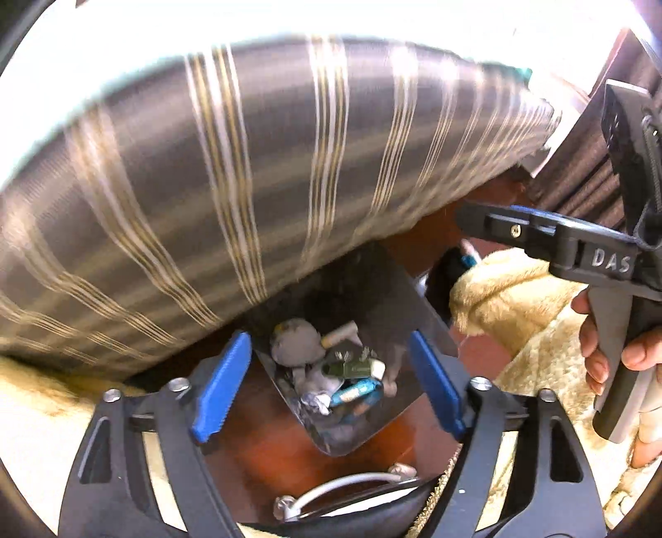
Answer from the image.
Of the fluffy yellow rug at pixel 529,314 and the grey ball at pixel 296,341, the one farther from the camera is the grey ball.
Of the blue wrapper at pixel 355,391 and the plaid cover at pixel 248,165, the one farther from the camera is the blue wrapper.
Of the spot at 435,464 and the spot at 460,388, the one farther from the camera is the spot at 435,464.
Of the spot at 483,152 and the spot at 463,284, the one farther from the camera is the spot at 463,284.
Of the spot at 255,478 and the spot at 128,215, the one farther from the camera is the spot at 255,478.
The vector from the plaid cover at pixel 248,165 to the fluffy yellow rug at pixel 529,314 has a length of 0.359 metres.
